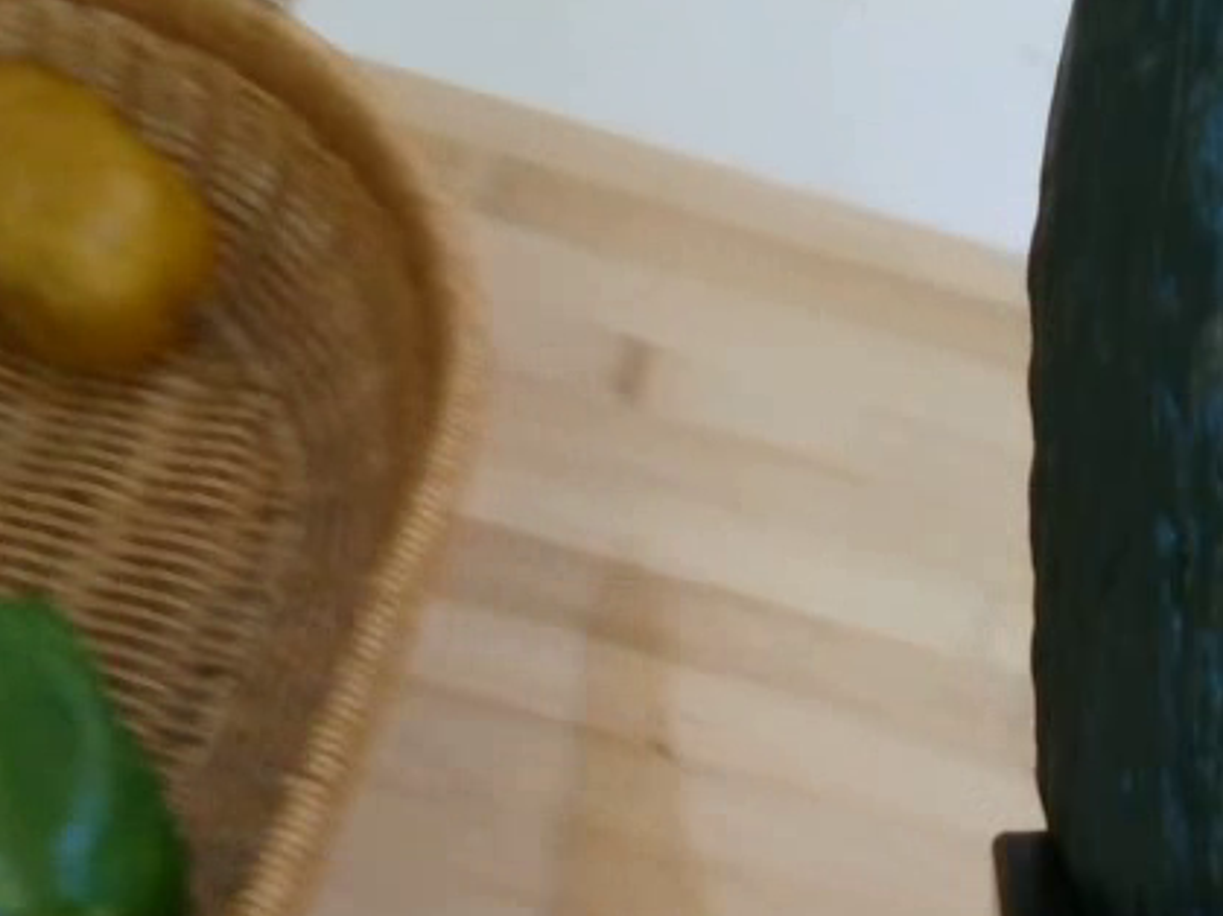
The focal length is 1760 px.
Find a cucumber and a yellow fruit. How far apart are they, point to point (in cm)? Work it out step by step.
Cucumber: at (1192, 511), depth ≈ 15.7 cm
Yellow fruit: at (59, 211), depth ≈ 40.9 cm
Gap in the image plane ≈ 23.0 cm
Depth gap = 40.9 − 15.7 = 25.2 cm
Distance = √(gap in the image plane² + depth gap²) = √(23.0² + 25.2²) = 34.1 cm
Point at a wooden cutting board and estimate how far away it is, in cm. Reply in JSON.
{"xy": [812, 719], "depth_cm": 46.0}
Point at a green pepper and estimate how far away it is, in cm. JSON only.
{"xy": [33, 815], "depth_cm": 33.8}
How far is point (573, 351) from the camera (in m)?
0.50
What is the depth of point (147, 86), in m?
0.45
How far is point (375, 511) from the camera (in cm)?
43.1
